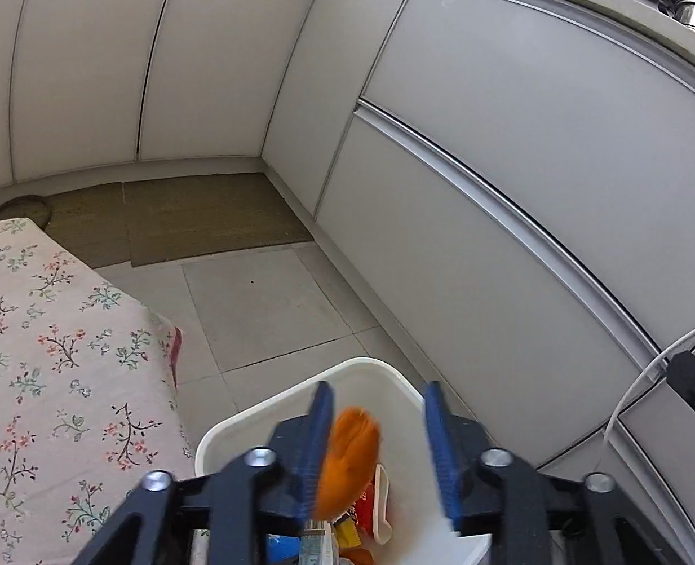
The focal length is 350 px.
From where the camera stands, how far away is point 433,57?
50.0cm

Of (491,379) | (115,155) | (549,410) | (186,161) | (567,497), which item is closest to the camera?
(567,497)

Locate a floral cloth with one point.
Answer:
(15,391)

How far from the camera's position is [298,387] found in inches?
11.71

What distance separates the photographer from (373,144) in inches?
25.65

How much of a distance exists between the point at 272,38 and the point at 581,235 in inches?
35.53

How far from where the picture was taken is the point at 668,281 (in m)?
0.280

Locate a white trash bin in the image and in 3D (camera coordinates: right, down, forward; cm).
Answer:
(381, 376), at (3.5, 9.6, 34.6)

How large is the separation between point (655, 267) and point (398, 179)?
452 millimetres

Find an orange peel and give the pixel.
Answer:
(350,461)

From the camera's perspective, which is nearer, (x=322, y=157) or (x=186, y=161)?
(x=322, y=157)

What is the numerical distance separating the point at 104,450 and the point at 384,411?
0.923ft

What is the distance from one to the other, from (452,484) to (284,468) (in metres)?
0.041

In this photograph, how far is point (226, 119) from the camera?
90.2 centimetres

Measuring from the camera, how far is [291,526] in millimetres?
62

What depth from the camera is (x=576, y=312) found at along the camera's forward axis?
38.8 centimetres

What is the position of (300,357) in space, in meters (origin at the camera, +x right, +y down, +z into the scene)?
(-0.092, 0.142, 0.651)

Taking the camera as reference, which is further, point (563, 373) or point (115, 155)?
point (115, 155)

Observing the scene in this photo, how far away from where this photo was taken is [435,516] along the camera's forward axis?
1.101 feet

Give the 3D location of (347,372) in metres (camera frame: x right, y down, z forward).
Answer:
(-0.001, 0.088, 0.335)

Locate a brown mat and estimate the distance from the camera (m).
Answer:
[184, 219], 0.838 m
